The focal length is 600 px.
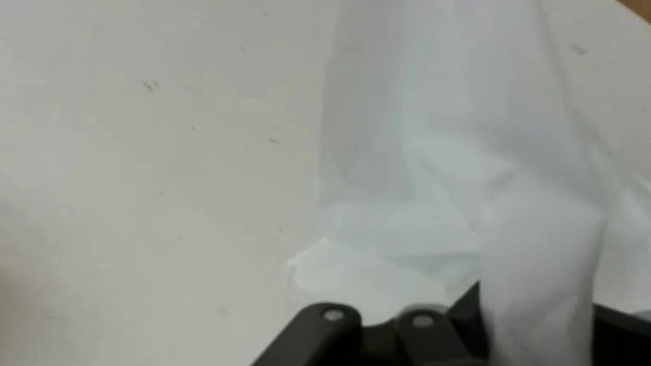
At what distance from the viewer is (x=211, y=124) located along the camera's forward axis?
227mm

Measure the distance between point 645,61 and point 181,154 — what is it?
18.1 centimetres

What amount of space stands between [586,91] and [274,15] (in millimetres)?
125

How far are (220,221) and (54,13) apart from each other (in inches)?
4.35

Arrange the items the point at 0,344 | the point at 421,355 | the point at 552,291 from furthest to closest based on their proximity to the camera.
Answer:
the point at 0,344, the point at 552,291, the point at 421,355

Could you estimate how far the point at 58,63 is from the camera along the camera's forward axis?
0.792 ft

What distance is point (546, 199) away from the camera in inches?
5.61

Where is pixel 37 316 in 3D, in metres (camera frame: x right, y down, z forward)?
(-0.091, 0.043, 0.203)

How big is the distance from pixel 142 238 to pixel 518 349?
0.455ft

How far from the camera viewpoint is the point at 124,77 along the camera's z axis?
0.237m

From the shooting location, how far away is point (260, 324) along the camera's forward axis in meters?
0.197

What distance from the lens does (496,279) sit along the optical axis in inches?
5.65

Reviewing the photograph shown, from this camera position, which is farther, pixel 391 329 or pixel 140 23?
pixel 140 23

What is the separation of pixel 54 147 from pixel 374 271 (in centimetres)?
12.2

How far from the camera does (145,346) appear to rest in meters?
0.196

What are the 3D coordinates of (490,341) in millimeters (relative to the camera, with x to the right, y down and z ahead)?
(33, 32, 118)

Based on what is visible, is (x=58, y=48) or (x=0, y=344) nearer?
(x=0, y=344)

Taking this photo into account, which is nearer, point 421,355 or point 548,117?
point 421,355

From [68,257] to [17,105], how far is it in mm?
64

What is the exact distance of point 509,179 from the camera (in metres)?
0.144

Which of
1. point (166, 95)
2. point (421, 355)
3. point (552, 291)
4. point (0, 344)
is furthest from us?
point (166, 95)

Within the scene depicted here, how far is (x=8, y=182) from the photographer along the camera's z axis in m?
0.223

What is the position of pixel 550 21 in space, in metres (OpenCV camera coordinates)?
(0.091, -0.065, 0.239)
